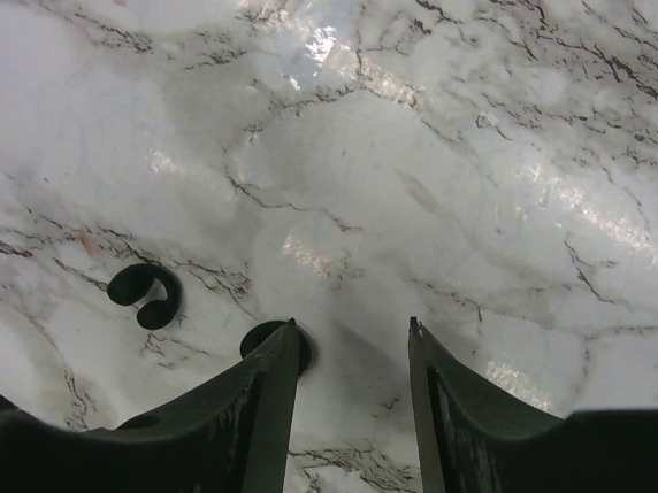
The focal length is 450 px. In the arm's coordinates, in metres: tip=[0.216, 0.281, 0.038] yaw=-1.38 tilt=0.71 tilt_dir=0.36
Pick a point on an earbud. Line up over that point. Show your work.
Earbud: at (131, 284)
Spot straight below the gripper: (364, 317)
Gap right in the image ≈ -0.090 m
Gap up in the image ≈ 0.013 m
Image right, in the arm's axes = (cos(yaw), sin(yaw)) = (cos(-1.38), sin(-1.38)) = (0.190, -0.982)
Image up, in the arm's axes = (-sin(yaw), cos(yaw)) = (0.982, 0.190)
Move = gap right * image right + gap up * image up = -0.090 * (0.190, -0.982) + 0.013 * (0.982, 0.190) = (-0.004, 0.091) m
New position = tip + move = (0.216, 0.281) + (-0.004, 0.091) = (0.212, 0.372) m
Distance to move = sqrt((-0.004)^2 + 0.091^2) = 0.091 m
Lined up to begin with (within 0.02 m)? 0.091 >= 0.02, so no
